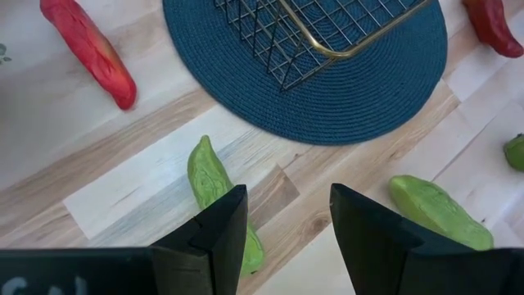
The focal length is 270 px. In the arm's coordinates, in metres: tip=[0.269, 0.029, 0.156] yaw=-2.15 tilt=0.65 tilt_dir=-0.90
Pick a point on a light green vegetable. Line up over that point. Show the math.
Light green vegetable: at (426, 205)
Where the gripper would land: (237, 211)
Offset right in the picture ≈ 0.189 m
Offset up in the picture ≈ 0.005 m
Picture right, in the arm's axes = (cos(yaw), sin(yaw)) = (cos(-2.15), sin(-2.15)) = (-0.547, -0.837)
Picture up, in the arm's axes = (-sin(yaw), cos(yaw)) = (0.837, -0.547)
Move = offset right × picture right + offset up × picture up = 0.189 × (-0.547, -0.837) + 0.005 × (0.837, -0.547) = (-0.099, -0.161) m
Target = tip + move = (0.269, 0.029) + (-0.099, -0.161) = (0.170, -0.132) m
Length of the move = √((-0.099)² + (-0.161)²) = 0.189 m
Lined up before the move (within 0.02 m)? 0.189 ≥ 0.02, so no
